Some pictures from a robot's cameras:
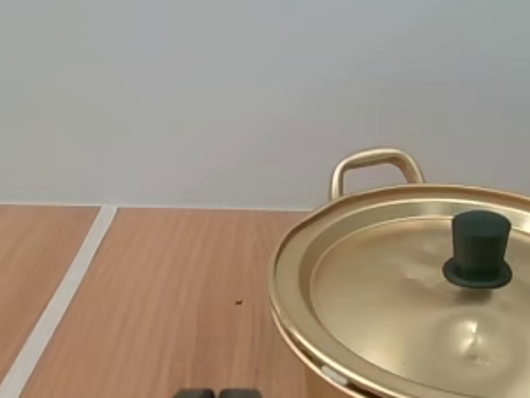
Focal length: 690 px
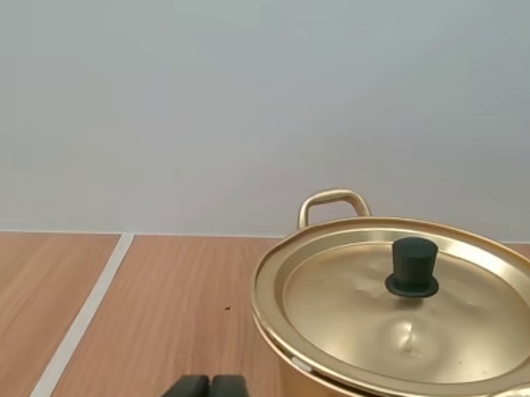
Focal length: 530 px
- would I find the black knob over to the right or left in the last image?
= right
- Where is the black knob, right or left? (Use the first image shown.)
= right
